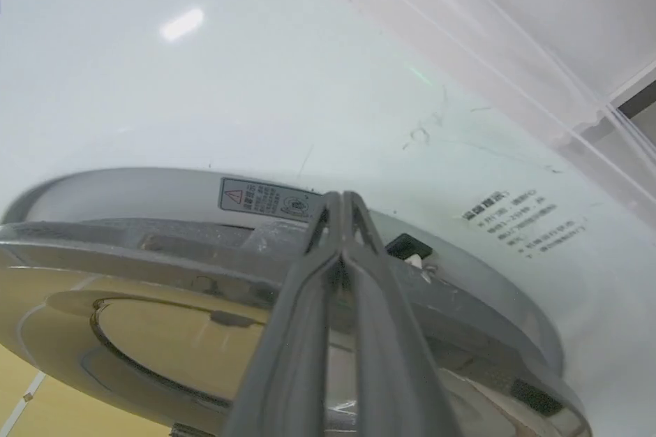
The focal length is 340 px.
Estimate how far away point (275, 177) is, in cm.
14.5
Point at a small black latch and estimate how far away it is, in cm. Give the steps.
Location: (403, 246)
Edge pixels: (391, 241), (425, 258)
Size in pixels = √((425 − 391)² + (258 − 241)²) = 38 px
Actual size ≈ 1.8 cm
Depth = focal length × actual size / size in pixels = 340 × 1.8 / 38 = 16.1 cm
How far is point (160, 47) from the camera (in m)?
0.114
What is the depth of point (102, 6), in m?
0.108
